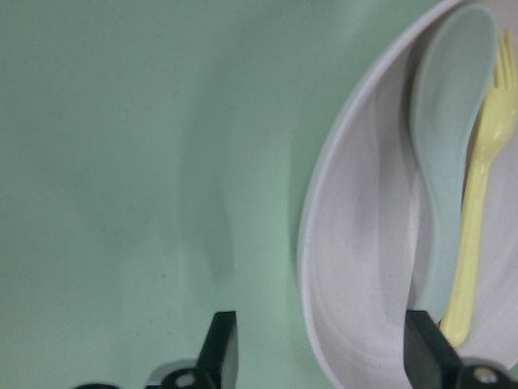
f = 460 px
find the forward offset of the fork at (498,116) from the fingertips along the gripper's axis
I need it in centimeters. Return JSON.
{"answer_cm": 5.5}
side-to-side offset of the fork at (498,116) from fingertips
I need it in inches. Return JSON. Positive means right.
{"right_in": 3.0}
